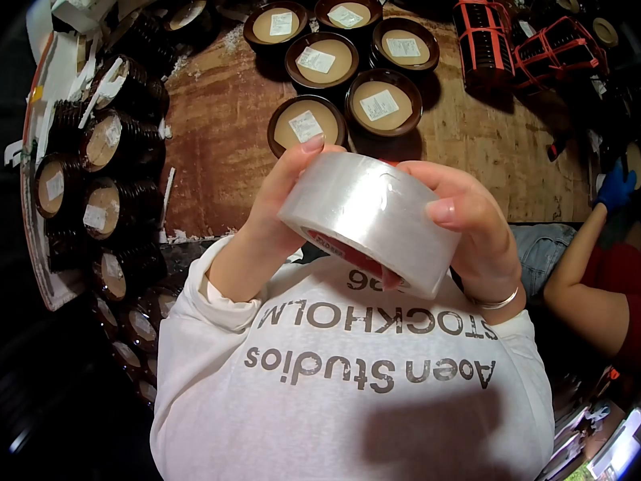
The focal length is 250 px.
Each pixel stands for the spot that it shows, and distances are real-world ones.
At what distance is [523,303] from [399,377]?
0.707ft

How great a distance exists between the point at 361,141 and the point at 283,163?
1.458ft

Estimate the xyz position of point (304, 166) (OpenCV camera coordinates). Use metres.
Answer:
(-0.010, -0.046, 0.150)

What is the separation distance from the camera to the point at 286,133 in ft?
1.484

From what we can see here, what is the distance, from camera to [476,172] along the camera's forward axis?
52.9 centimetres

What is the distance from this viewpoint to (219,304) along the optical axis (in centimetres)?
23.2

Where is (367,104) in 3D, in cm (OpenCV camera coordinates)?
(9.2, -27.1, 43.3)

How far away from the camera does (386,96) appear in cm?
42.6

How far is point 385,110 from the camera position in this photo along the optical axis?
435mm

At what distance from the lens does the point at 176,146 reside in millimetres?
565

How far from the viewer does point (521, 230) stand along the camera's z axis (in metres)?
0.487

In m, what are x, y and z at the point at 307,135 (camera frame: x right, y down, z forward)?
(-0.027, -0.206, 0.454)

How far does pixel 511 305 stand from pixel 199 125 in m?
0.752

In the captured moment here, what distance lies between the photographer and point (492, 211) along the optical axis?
0.310 feet

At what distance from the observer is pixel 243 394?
0.152 metres
